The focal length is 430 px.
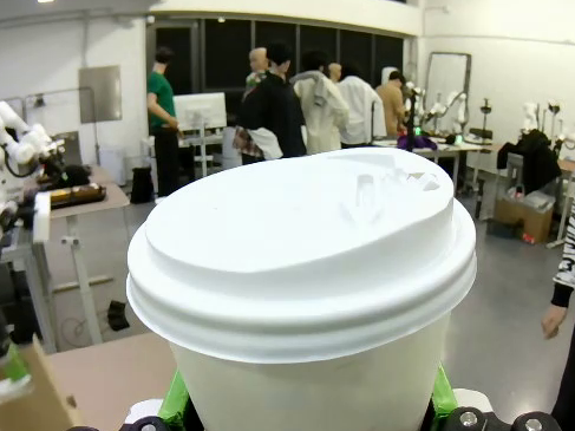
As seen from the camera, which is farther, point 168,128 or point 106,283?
point 168,128

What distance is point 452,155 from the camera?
438.6 centimetres

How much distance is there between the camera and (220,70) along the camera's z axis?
6.61 m

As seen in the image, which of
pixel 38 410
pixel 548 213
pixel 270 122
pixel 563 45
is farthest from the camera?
pixel 563 45

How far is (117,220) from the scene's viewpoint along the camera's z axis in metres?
4.59

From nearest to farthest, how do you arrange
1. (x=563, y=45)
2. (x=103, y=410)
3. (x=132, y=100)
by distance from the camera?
(x=103, y=410)
(x=563, y=45)
(x=132, y=100)

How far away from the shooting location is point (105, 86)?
580.6cm

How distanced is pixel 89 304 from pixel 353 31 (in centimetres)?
722.3

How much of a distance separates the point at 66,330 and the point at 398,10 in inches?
315.04

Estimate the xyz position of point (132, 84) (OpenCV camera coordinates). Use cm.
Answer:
(-232.5, -201.8, 601.8)

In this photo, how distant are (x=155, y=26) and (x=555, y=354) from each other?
6406 mm

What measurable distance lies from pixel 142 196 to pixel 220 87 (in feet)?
7.87

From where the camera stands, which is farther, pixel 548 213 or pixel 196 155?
pixel 196 155

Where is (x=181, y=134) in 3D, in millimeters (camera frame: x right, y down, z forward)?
(-1296, -1011, 5094)

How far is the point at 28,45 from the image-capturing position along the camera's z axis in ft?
16.46

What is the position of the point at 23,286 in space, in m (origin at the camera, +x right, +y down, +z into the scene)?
(-1.715, 0.428, 2.381)

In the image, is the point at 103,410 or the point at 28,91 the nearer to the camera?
the point at 103,410

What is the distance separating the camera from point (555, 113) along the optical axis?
4517 millimetres

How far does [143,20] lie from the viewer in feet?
19.11

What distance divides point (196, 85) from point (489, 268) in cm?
506.5

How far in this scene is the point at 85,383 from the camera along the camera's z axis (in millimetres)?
780

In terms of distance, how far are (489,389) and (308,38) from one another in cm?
668.5

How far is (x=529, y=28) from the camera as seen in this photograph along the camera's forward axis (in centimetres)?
489.1
